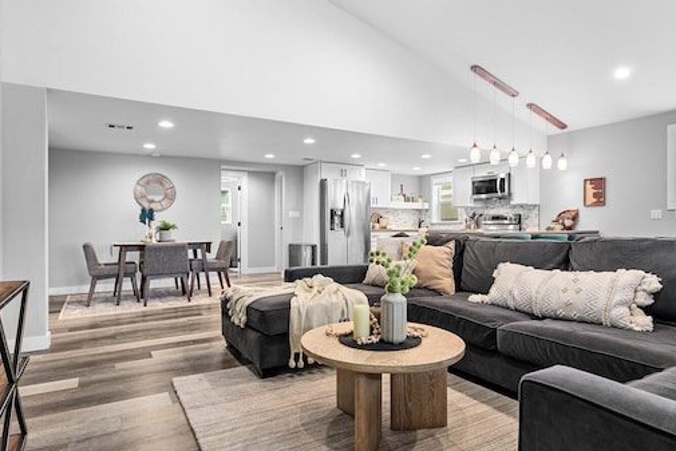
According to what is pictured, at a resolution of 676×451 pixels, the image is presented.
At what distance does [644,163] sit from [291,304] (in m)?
5.10

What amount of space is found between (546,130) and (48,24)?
6.38m

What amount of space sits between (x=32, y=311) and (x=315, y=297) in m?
2.40

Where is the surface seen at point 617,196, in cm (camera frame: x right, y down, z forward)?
(376, -39, 562)

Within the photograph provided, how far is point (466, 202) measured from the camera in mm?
7651

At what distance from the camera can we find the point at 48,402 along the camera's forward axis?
2358 mm

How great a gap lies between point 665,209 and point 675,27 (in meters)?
2.26

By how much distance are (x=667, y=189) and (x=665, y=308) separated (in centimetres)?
365

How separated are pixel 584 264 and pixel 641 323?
0.58 metres

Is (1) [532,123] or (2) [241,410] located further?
(1) [532,123]

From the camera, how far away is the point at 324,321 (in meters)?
2.81

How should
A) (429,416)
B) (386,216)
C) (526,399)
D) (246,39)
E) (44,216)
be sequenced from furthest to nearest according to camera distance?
(386,216) → (246,39) → (44,216) → (429,416) → (526,399)

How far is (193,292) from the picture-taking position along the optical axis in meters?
6.06

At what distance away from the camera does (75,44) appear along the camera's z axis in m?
3.54

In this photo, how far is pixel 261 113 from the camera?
4.42m

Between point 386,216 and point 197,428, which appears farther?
point 386,216

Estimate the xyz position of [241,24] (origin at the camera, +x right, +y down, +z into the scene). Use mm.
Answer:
(-995, -2070, 4310)

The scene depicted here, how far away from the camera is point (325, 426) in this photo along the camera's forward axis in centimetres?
206

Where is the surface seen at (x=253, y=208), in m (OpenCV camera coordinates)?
(-1.75, -0.36, 8.63)

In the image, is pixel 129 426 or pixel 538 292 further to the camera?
pixel 538 292

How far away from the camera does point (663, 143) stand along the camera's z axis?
16.9ft

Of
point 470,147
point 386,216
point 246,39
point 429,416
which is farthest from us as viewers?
point 386,216

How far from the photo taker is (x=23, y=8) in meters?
3.34
